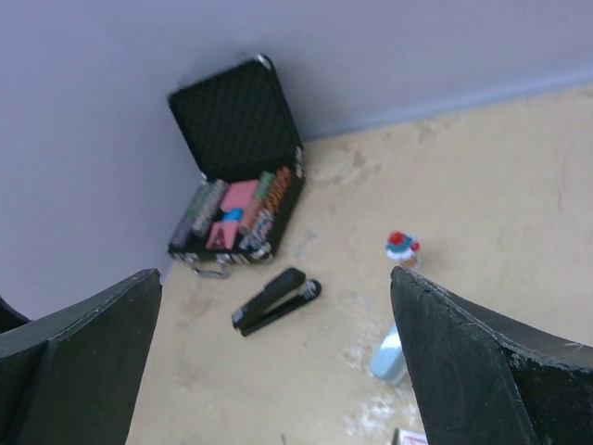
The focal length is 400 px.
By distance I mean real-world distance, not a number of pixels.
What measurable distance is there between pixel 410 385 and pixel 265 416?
0.672ft

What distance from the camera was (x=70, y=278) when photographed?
0.761 m

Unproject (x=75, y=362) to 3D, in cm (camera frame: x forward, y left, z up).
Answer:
(8.4, 4.8, -3.1)

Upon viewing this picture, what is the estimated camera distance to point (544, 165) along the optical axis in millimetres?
541

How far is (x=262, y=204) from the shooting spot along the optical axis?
30.34 inches

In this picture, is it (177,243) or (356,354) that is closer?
(356,354)

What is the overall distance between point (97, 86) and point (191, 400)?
640mm

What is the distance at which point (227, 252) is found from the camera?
744mm

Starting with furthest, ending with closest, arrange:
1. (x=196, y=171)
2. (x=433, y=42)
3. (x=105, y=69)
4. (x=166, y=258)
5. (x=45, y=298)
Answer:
(x=196, y=171) → (x=166, y=258) → (x=105, y=69) → (x=45, y=298) → (x=433, y=42)

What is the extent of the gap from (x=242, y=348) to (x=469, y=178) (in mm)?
431

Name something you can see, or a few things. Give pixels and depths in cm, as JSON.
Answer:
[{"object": "stapler", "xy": [272, 296], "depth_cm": 59.9}]

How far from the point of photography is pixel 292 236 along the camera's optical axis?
28.67 inches

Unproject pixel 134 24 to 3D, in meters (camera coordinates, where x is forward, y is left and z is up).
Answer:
(0.805, 0.331, 0.404)

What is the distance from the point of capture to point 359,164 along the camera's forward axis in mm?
746

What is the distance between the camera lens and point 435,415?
107 mm

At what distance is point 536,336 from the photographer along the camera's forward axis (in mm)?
85

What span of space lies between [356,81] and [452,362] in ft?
2.347

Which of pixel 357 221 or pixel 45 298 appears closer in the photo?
pixel 357 221
